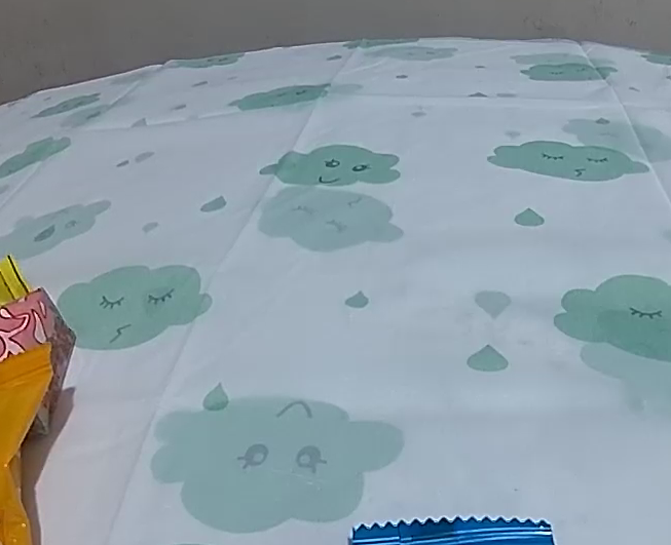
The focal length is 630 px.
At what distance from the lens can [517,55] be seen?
0.44 meters

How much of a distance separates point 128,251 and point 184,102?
199 mm

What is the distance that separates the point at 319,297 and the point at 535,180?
117mm

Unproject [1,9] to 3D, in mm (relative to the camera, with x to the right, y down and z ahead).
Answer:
(-750, -626, 1183)

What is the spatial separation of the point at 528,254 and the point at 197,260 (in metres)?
0.12

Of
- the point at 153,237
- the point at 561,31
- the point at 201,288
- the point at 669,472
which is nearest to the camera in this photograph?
the point at 669,472

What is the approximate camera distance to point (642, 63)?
0.43 m

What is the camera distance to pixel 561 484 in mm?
137

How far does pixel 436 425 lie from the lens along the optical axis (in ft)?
0.52

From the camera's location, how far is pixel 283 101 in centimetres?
39.0

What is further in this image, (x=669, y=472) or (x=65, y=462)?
(x=65, y=462)

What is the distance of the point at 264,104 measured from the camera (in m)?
0.39

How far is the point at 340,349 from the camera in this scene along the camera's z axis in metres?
0.19

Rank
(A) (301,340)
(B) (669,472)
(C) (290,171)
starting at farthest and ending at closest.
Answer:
(C) (290,171), (A) (301,340), (B) (669,472)

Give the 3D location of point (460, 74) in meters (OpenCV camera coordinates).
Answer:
(0.077, -0.135, 0.405)

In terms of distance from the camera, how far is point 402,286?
210 mm

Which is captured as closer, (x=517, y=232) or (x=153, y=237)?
(x=517, y=232)

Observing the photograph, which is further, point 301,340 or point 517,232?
point 517,232

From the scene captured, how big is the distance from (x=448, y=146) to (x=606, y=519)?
0.21 metres

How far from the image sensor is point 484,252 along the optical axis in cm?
22.3

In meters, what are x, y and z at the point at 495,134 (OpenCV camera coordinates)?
(0.078, -0.073, 0.312)

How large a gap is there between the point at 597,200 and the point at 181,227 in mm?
175

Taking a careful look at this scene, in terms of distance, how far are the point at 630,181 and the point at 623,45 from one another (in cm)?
92.9
